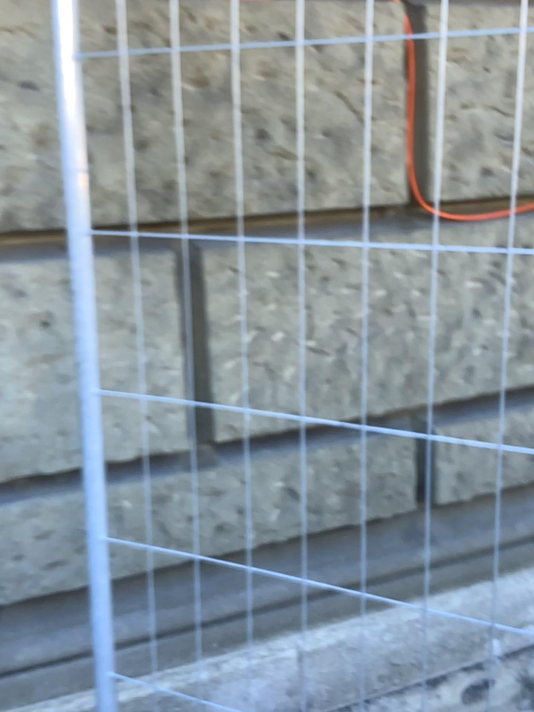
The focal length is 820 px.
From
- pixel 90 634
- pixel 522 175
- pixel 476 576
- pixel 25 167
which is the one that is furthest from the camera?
pixel 476 576

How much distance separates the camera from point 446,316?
2.06 m

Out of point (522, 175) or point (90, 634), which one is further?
point (522, 175)

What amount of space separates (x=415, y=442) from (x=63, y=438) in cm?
85

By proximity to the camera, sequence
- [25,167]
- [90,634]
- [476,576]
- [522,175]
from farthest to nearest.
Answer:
[476,576] → [522,175] → [90,634] → [25,167]

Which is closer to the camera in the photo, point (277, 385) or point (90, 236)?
point (90, 236)

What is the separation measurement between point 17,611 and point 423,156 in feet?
4.64

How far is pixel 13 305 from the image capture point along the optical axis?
169 cm

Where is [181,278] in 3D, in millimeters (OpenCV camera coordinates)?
(-169, -155, 1651)

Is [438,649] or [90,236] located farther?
[438,649]

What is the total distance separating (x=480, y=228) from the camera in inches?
80.7

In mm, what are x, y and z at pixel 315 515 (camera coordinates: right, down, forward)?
(121, 394, 2034)

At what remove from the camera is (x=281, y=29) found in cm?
171

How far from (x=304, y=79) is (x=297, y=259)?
392mm

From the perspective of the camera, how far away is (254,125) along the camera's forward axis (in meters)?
1.78

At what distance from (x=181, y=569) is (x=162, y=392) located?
47 centimetres

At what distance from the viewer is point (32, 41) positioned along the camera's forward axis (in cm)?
161

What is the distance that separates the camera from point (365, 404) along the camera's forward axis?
2017 mm

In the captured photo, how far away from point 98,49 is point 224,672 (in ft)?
4.65

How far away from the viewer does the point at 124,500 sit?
73.2 inches

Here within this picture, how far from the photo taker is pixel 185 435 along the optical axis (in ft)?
6.03

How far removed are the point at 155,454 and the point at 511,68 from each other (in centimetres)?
125

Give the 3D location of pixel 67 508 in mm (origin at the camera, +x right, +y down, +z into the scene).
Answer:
(-434, 331, 1814)
